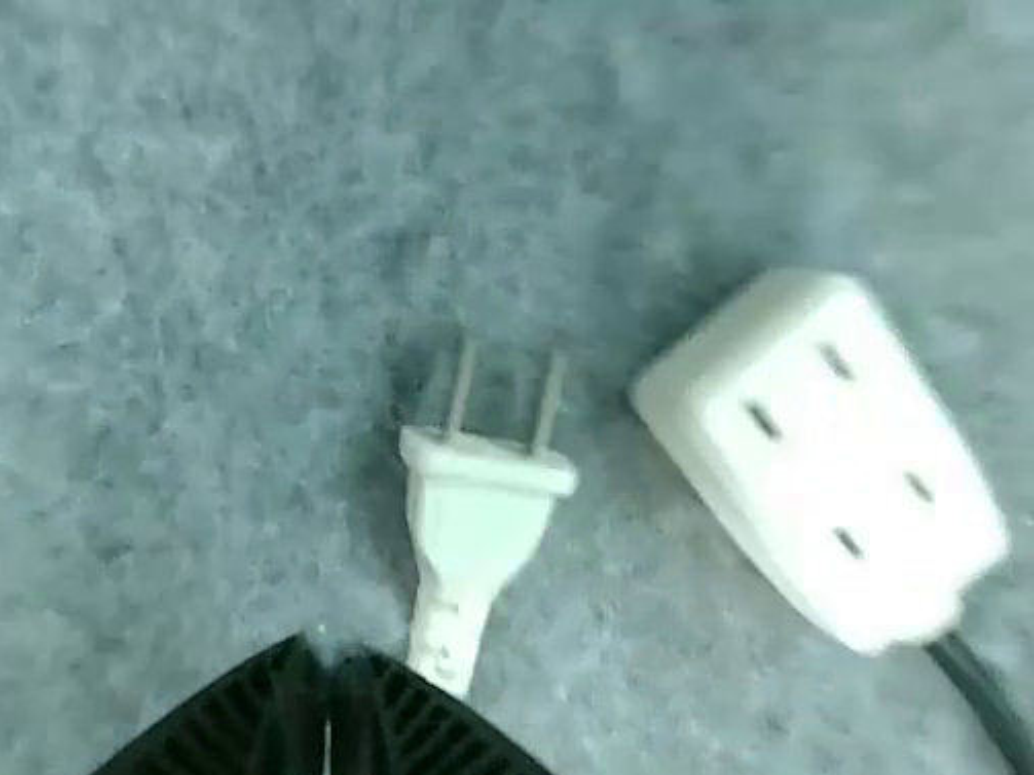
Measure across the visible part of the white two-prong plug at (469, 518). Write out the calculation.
Real size ≈ 2.1 cm
Endpoints: (408, 521), (552, 515)
Apparent size = √((552 − 408)² + (521 − 515)²) = 144 px
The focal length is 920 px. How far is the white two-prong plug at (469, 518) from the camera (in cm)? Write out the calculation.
Distance = focal length × real size ÷ apparent size = 920 × 2.1 ÷ 144 = 13.4 cm
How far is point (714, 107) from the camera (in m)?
0.135
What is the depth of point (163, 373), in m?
0.132
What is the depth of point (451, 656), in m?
0.142
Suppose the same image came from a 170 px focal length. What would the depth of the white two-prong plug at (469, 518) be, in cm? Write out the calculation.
Distance = focal length × real size ÷ apparent size = 170 × 2.1 ÷ 144 = 2.5 cm
